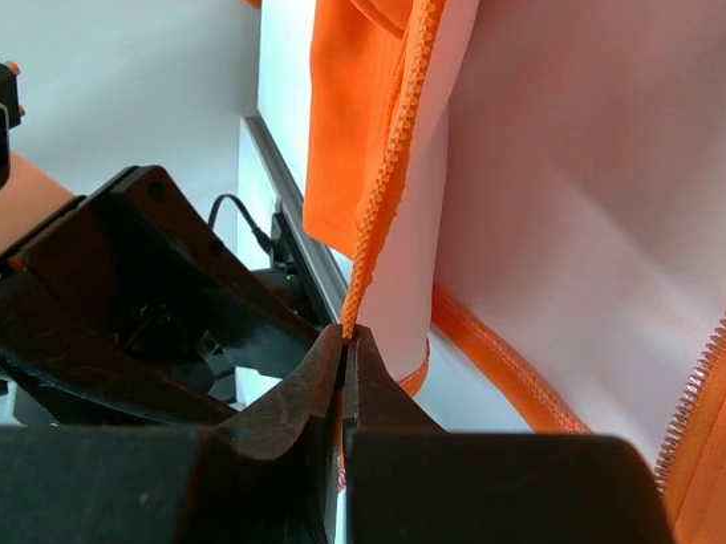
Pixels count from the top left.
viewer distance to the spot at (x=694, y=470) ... 5.6 inches
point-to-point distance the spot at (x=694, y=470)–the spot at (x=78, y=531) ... 6.3 inches
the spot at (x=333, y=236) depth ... 13.8 inches
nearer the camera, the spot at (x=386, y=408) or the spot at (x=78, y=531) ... the spot at (x=78, y=531)
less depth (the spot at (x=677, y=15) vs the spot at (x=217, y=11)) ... the spot at (x=677, y=15)
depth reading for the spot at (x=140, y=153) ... 26.1 inches
